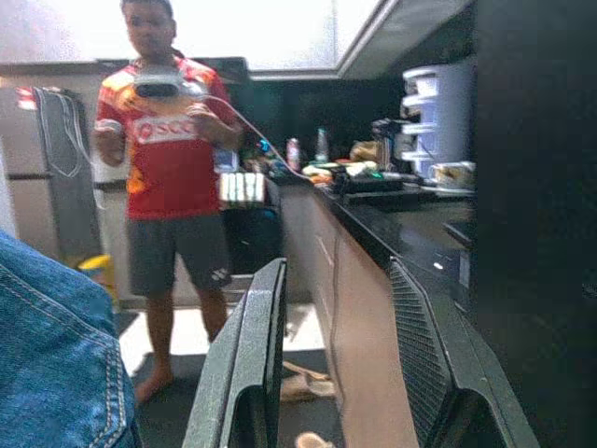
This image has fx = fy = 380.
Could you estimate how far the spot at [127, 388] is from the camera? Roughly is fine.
24 centimeters.
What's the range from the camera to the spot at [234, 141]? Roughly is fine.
127 centimeters.
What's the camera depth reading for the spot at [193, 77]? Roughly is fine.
119 centimeters.
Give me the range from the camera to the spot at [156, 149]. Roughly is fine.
119 centimeters.
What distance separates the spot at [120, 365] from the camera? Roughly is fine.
25 centimeters.
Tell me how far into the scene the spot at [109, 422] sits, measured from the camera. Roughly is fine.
22 centimeters.
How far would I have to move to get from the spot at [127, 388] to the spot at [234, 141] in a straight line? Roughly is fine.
110 centimeters.
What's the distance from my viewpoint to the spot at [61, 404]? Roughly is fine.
21 centimeters.
